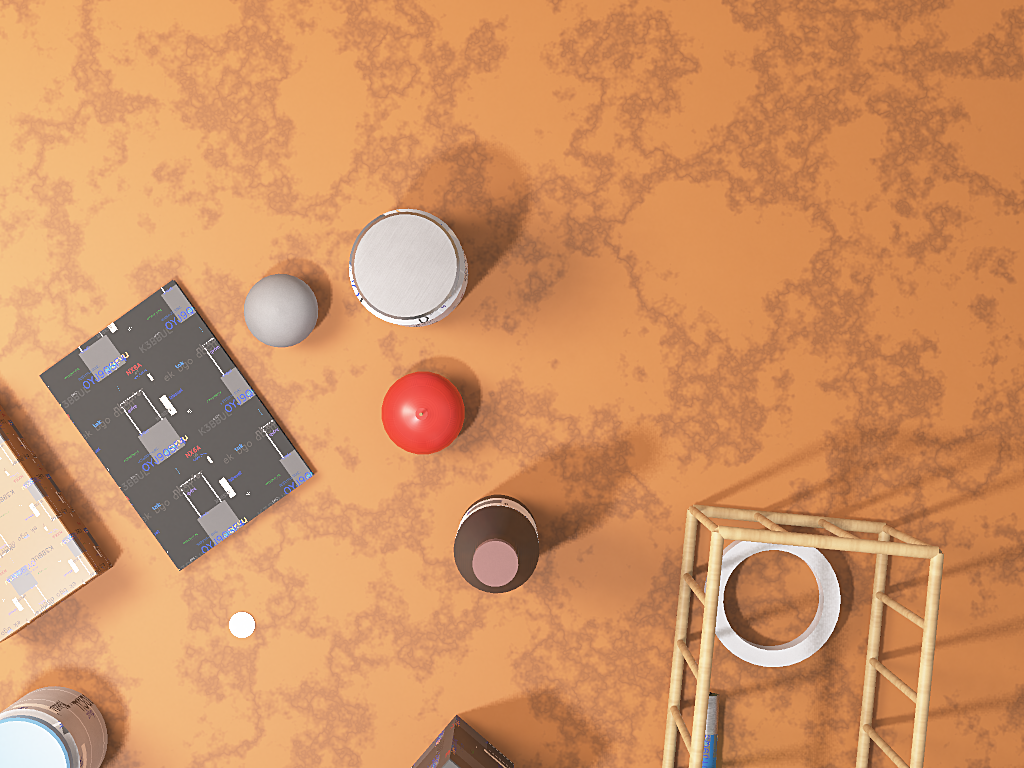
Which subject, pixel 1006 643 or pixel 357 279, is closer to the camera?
pixel 357 279

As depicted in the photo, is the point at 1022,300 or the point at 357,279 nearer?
the point at 357,279

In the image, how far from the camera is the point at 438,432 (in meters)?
1.544

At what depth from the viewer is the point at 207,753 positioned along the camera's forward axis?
1600 mm

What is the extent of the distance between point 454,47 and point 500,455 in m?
0.313

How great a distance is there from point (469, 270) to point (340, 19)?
215 mm

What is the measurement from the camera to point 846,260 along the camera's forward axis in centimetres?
159.5

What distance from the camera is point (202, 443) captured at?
1.587 m

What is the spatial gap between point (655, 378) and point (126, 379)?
40.2 centimetres

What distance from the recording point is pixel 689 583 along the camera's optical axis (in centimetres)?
153.2

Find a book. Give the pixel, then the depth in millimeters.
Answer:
[176,425], 1586 millimeters

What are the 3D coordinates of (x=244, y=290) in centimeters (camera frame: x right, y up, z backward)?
(-20.4, 7.1, -159.5)

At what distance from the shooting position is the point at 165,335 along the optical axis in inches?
62.42

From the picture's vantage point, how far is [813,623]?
1591 mm

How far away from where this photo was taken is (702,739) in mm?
1392

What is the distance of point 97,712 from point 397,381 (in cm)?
34.1

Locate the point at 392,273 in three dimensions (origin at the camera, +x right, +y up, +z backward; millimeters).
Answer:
(-84, 77, -1461)

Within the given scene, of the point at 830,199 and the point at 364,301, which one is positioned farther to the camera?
the point at 830,199
